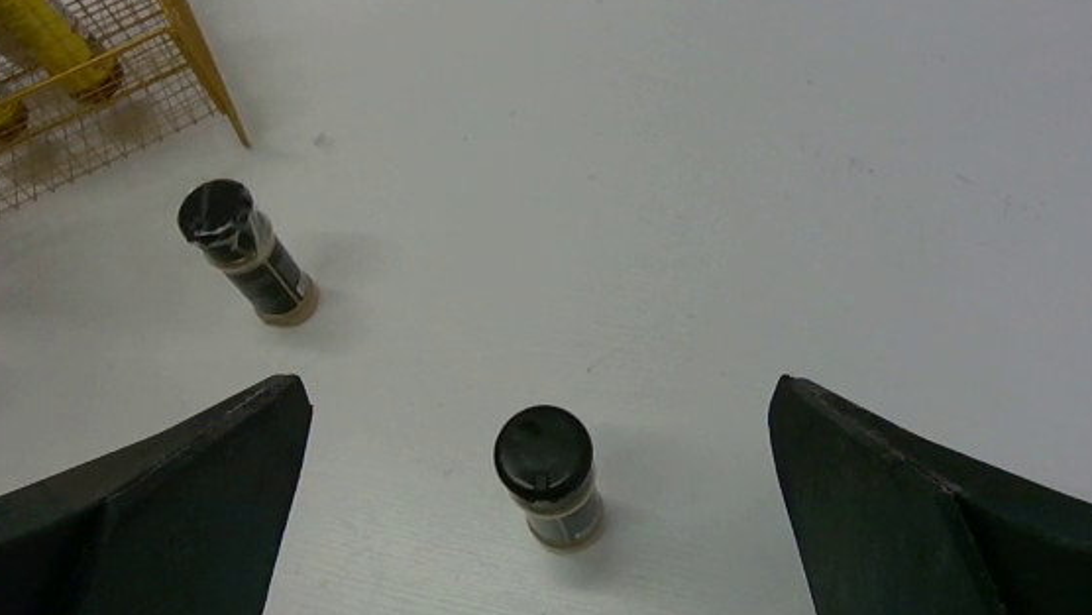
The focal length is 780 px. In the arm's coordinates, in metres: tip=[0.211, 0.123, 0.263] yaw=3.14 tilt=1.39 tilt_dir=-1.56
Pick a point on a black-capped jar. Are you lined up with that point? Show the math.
Black-capped jar: pixel (543, 454)
Spot straight below the gripper: (607, 605)
Offset right in the image ≈ -0.018 m
Offset up in the image ≈ 0.044 m
Image right, in the arm's axes = (cos(yaw), sin(yaw)) = (cos(3.14), sin(3.14)) = (-1.000, 0.002)
Image up, in the arm's axes = (-sin(yaw), cos(yaw)) = (-0.002, -1.000)
Move = offset right · image right + offset up · image up = -0.018 · (-1.000, 0.002) + 0.044 · (-0.002, -1.000) = (0.018, -0.044) m
New position = tip + move = (0.211, 0.123) + (0.018, -0.044) = (0.229, 0.079) m
Distance to move = √(0.018² + (-0.044)²) = 0.048 m
Lined up (within 0.02 m)? 0.048 ≥ 0.02, so no
